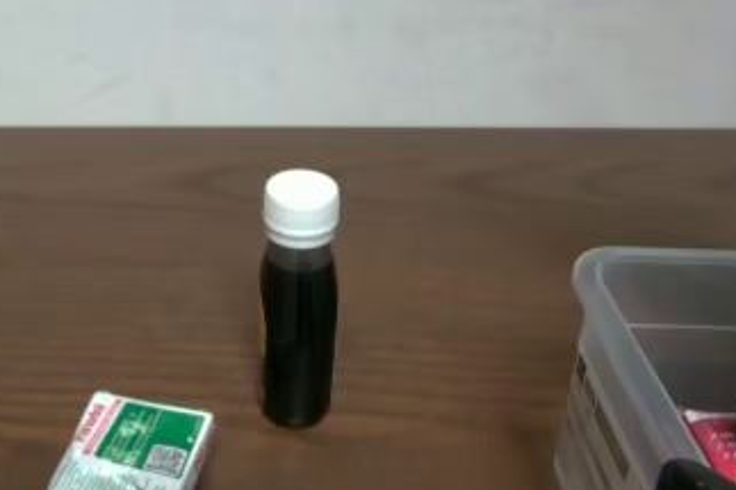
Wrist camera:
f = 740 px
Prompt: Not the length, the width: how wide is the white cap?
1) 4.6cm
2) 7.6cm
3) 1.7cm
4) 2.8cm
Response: 4)

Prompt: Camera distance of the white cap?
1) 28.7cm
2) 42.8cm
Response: 1)

